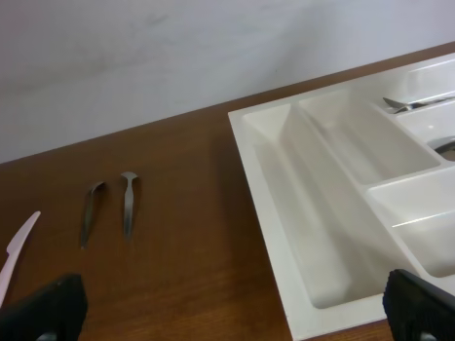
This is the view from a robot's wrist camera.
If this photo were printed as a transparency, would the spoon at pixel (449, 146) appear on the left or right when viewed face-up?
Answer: Right.
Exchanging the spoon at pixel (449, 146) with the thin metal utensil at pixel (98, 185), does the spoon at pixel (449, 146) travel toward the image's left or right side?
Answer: Left.
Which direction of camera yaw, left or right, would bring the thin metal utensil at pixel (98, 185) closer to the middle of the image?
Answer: Left.
